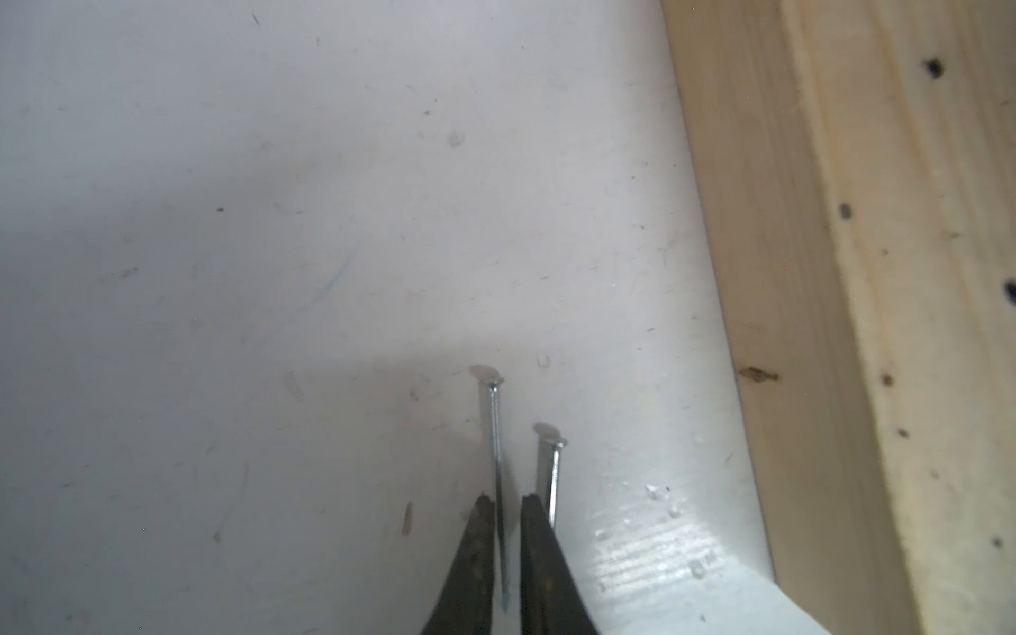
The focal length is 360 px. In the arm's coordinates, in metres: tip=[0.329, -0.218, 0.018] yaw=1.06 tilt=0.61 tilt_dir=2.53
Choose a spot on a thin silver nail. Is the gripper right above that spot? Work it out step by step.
Thin silver nail: pixel (495, 440)
Spot straight below the gripper: (504, 502)
Offset right in the image ≈ -0.003 m
Offset up in the image ≈ 0.016 m
Image right, in the arm's axes = (cos(yaw), sin(yaw)) = (cos(1.06), sin(1.06)) = (0.489, 0.872)
Image up, in the arm's axes = (-sin(yaw), cos(yaw)) = (-0.872, 0.489)
Move = offset right × image right + offset up × image up = -0.003 × (0.489, 0.872) + 0.016 × (-0.872, 0.489) = (-0.015, 0.005) m
Target = tip + move = (0.329, -0.218) + (-0.015, 0.005) = (0.314, -0.213) m
Length of the move = √((-0.015)² + 0.005²) = 0.016 m
Lined up (within 0.02 m)? 0.016 < 0.02, so yes
